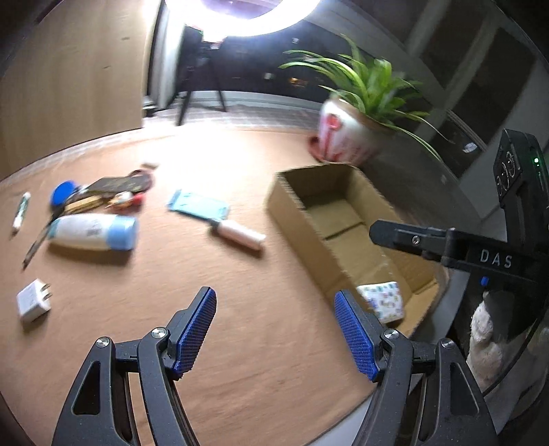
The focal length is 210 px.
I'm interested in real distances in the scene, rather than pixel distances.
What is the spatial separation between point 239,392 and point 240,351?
45mm

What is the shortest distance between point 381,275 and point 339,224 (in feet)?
0.35

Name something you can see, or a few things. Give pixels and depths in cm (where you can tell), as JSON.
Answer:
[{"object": "potted plant", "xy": [343, 137], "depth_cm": 35.7}, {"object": "white tissue pack", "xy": [383, 298], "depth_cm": 23.4}, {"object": "pink tube", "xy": [240, 235], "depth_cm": 25.0}, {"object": "white charger plug", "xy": [33, 300]}, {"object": "open cardboard box", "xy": [299, 220], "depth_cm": 24.6}, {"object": "blue card", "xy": [199, 206], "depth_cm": 26.8}]

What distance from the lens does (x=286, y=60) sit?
1.595 ft

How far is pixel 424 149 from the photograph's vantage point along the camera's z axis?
1139 millimetres

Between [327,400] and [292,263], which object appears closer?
[327,400]

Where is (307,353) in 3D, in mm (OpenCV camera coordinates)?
(36, 132, 206)

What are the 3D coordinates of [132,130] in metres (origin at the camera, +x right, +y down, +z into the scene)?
(-0.298, -0.218, 0.328)

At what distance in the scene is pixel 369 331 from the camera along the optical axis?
0.07 metres

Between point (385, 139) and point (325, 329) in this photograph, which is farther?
point (385, 139)

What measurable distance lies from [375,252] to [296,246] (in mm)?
151

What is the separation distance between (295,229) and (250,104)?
0.47m

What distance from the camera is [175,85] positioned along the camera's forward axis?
38.6 centimetres

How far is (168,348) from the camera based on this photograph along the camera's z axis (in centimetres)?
6.6

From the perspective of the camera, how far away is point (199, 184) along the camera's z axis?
0.971ft

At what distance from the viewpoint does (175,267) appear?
8.52 inches

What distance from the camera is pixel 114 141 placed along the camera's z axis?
11.63 inches

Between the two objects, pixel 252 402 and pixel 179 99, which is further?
pixel 179 99
